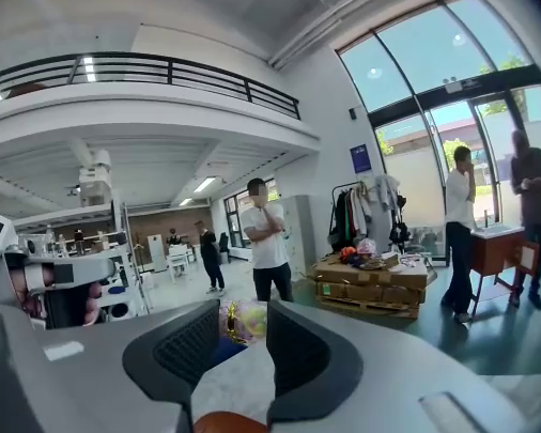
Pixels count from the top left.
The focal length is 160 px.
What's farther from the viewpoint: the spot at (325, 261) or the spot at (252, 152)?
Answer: the spot at (252, 152)
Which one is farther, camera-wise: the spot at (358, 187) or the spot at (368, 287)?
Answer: the spot at (358, 187)
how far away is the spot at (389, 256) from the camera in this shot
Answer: roughly 1.64 m
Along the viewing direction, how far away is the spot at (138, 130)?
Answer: roughly 1.17 m
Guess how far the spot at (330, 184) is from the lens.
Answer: roughly 2.96 m
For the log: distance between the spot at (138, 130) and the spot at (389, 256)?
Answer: roughly 2.96 m
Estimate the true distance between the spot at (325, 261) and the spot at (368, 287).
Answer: roughly 0.69 m
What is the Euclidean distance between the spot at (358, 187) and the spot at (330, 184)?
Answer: roughly 0.67 m
